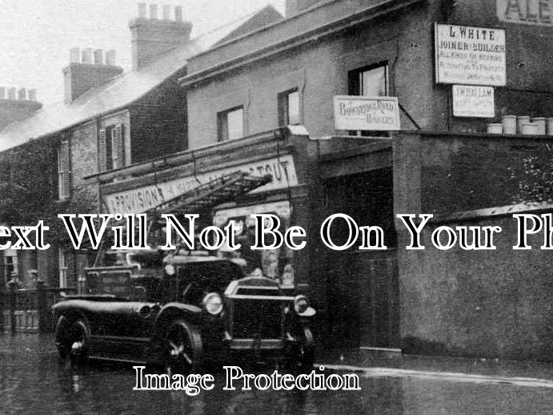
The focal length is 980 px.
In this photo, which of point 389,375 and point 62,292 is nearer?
point 389,375

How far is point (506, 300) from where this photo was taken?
14.6 metres

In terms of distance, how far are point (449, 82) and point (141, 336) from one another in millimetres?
7646

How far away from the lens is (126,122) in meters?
29.5

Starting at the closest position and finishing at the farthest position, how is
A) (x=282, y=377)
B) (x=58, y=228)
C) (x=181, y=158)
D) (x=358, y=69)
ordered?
(x=282, y=377) → (x=358, y=69) → (x=181, y=158) → (x=58, y=228)

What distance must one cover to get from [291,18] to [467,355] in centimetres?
944

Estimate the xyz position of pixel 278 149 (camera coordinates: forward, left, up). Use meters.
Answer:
(19.70, -0.05, 1.17)

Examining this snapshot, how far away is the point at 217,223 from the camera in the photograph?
71.8ft

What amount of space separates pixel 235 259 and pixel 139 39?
2102 cm

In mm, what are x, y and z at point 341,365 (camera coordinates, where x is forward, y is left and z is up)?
(14774, -981, -2393)

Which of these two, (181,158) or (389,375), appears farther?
(181,158)

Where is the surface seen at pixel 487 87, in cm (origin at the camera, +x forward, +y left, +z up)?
(1820, -388, 220)

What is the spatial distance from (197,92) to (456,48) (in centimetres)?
932

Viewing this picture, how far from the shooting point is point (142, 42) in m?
34.0

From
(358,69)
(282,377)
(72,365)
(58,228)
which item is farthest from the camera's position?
(58,228)

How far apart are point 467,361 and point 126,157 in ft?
56.5

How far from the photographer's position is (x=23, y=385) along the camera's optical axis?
41.8 ft

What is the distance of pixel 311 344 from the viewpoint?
13.5m

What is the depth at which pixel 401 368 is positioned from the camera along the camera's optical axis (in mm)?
14080

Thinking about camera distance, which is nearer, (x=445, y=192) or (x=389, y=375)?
(x=389, y=375)

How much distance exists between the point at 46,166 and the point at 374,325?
18.4m

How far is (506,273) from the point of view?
1462 cm

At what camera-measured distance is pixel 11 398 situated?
37.0 ft
